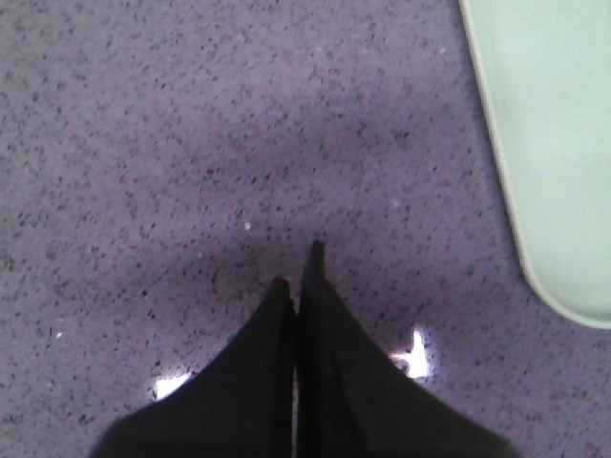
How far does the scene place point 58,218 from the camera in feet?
0.74

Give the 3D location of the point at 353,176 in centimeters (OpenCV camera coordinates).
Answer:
(2.3, -1.5, 22.4)

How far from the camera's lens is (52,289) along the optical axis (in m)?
0.22

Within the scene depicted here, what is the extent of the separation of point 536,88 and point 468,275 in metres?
0.10

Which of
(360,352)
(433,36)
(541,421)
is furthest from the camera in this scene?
(433,36)

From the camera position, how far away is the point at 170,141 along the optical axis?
0.751 feet

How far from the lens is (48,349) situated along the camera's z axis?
21.6 cm

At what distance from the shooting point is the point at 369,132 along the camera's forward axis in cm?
22.7

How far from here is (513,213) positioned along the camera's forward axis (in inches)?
8.22

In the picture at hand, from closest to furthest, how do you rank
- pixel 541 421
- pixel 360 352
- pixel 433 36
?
pixel 360 352
pixel 541 421
pixel 433 36

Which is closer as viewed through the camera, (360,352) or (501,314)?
(360,352)

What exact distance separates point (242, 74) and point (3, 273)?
14.7 cm

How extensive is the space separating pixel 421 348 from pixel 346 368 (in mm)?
147

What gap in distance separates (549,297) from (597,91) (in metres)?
0.10

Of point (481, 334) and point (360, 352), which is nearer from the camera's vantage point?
point (360, 352)

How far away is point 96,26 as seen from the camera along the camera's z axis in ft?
0.78

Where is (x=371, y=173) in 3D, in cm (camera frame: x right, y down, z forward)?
(3.1, -1.7, 22.4)

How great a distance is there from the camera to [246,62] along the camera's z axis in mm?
234

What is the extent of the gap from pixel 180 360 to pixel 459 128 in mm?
169

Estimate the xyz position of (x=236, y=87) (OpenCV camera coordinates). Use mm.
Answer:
(-35, -60, 232)

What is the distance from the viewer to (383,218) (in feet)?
0.72

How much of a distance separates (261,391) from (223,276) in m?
0.15

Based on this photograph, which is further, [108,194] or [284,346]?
[108,194]
